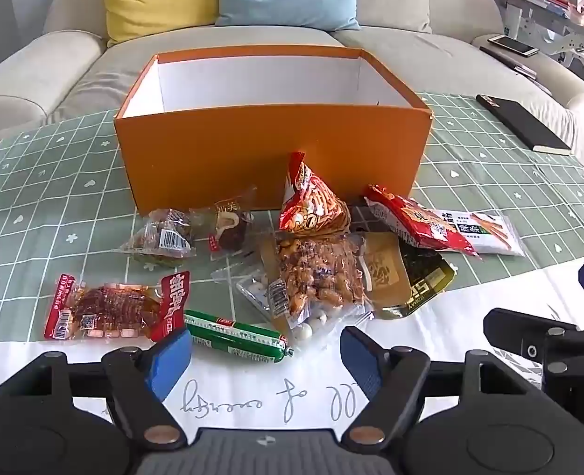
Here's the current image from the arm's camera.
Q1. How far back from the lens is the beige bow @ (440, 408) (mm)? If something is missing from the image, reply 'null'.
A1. null

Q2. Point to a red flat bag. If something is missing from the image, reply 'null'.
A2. (418, 218)

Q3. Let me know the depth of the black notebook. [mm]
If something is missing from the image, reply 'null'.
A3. 570 mm

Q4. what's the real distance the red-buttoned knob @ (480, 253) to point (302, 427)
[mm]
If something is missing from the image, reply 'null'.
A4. null

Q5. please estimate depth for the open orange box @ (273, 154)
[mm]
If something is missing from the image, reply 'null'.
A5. 303 mm

